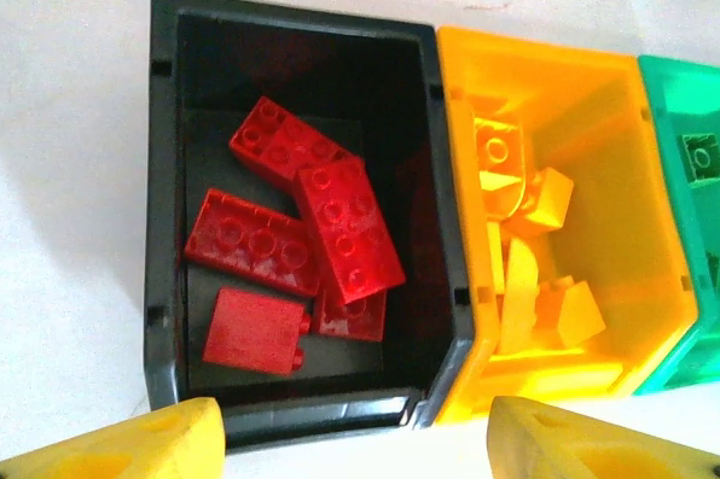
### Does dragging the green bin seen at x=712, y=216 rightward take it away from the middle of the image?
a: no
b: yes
b

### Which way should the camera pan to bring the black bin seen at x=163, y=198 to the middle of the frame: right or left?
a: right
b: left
b

